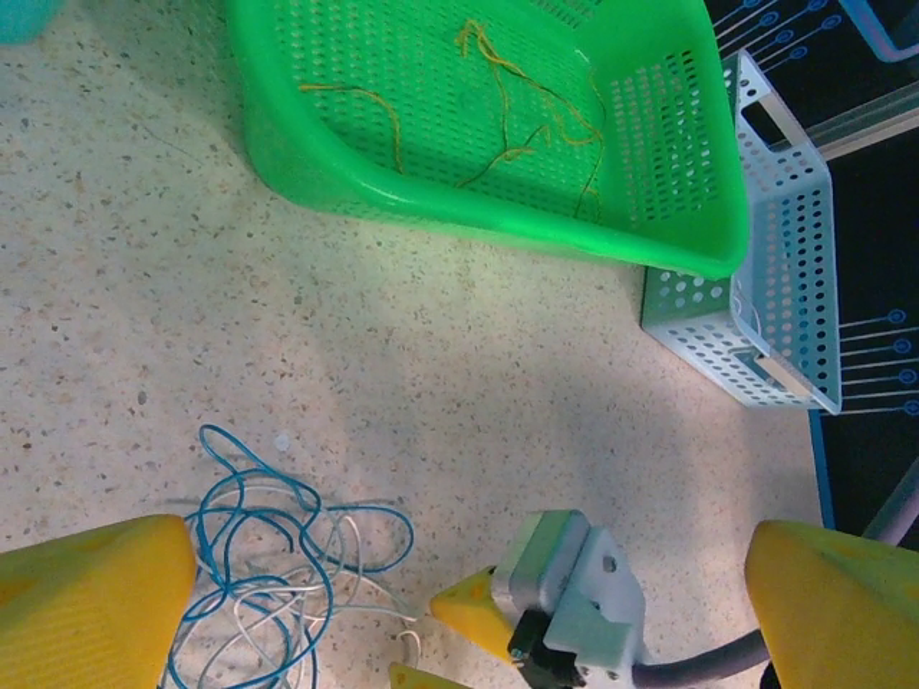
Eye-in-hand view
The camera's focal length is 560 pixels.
Q1. Relative move from jaws to the green basket seen at (432,201)?
(1) left by 1.5 cm, up by 2.2 cm, forward by 15.5 cm (2) left by 1.5 cm, down by 2.2 cm, forward by 15.5 cm
A1. (1)

